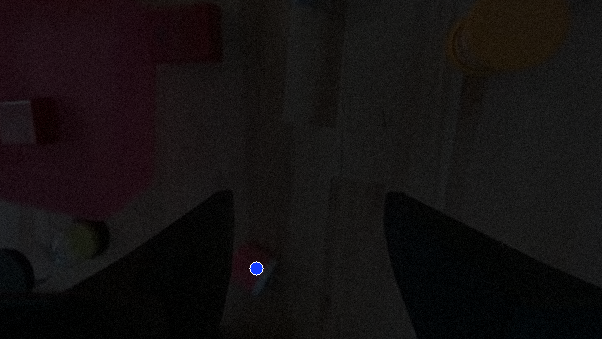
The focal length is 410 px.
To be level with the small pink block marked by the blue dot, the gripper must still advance 18.2 cm.
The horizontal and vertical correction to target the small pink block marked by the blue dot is 2.2 cm to the left and 15.3 cm down.
